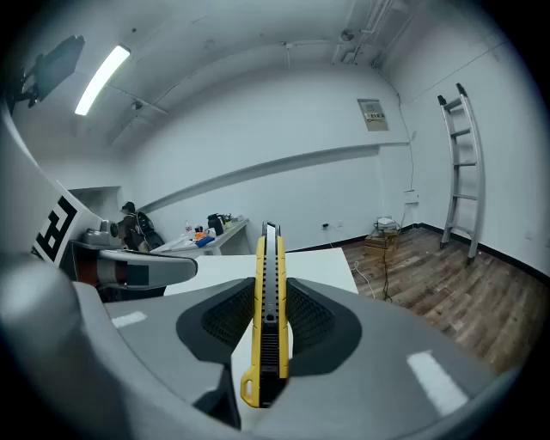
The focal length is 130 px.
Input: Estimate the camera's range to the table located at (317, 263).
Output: 44.9 centimeters
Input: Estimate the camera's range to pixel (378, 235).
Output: 143.6 centimeters
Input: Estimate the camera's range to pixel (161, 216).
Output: 214.7 centimeters
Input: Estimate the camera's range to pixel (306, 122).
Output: 151.7 centimeters
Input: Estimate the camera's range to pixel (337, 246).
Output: 190.0 centimeters
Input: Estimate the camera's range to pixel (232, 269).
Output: 56.0 centimeters
